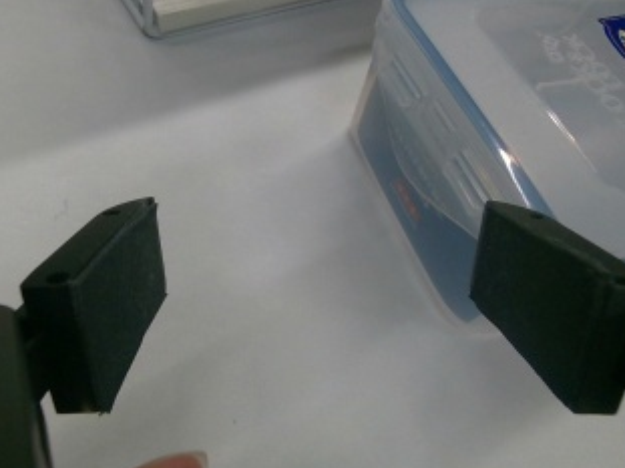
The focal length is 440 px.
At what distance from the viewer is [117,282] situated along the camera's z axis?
0.082 metres

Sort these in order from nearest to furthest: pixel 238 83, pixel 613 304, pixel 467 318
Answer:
pixel 613 304 < pixel 467 318 < pixel 238 83

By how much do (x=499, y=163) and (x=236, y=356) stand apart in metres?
0.102

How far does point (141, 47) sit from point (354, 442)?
0.652ft

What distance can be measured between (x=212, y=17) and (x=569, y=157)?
0.176 meters

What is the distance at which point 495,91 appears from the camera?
0.138 metres

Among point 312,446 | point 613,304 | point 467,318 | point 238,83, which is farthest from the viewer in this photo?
point 238,83

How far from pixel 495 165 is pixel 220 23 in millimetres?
166

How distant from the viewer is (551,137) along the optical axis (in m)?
0.133

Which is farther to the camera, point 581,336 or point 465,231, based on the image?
point 465,231

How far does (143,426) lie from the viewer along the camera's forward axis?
0.130 m

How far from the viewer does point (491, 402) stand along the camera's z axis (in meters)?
0.156

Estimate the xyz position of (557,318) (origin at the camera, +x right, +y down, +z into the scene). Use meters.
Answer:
(0.046, 0.016, 0.084)

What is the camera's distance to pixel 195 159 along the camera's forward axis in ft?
0.599

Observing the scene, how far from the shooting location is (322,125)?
0.207 meters

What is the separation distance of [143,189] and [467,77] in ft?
0.406

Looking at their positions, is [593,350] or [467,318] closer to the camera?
[593,350]

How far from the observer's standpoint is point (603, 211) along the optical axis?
12.3cm

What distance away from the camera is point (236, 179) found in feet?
0.596

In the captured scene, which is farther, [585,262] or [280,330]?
[280,330]

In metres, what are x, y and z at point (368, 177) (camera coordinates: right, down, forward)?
(0.025, -0.025, 0.196)

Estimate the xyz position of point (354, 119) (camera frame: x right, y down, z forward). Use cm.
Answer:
(1.9, -5.3, 20.6)

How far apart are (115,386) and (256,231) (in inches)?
3.83
